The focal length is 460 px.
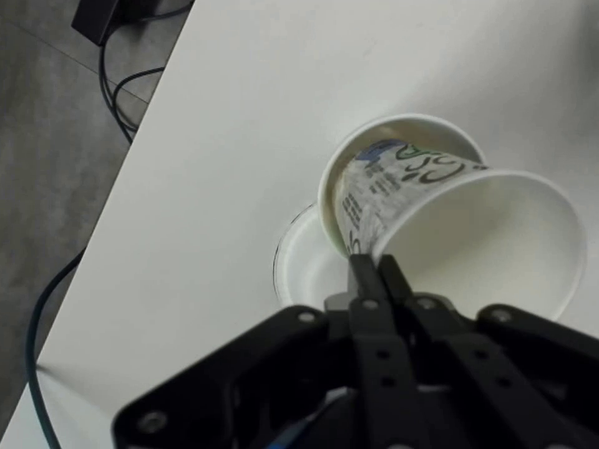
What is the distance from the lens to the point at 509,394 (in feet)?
0.281

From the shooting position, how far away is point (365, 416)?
0.256ft

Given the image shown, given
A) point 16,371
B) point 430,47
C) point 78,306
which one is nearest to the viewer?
point 430,47

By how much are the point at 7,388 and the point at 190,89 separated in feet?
6.253

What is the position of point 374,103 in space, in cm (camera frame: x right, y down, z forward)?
(5.4, -8.8, 33.3)

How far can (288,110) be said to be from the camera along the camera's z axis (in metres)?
0.339

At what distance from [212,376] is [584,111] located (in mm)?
334

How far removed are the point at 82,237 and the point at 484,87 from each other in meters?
1.401

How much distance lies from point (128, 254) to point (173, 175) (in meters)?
0.089

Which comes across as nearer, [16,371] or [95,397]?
[95,397]

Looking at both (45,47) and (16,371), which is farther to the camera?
(16,371)

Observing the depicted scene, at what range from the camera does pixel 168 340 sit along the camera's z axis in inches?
17.28

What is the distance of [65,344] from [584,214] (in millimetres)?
479

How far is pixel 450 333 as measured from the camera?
11.1 centimetres

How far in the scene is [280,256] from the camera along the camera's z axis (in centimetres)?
37.8

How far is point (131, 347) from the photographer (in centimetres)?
44.6

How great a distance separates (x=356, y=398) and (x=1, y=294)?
1.812 metres

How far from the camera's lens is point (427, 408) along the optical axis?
90 millimetres

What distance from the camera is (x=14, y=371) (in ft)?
5.595

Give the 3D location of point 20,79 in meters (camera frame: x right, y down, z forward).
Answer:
(-0.766, -0.398, 1.247)

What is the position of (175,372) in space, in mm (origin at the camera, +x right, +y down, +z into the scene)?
(-124, 148, 455)

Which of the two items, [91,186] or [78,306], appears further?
[91,186]

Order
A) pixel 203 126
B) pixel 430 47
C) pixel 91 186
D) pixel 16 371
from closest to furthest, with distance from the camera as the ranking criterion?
pixel 430 47 → pixel 203 126 → pixel 91 186 → pixel 16 371
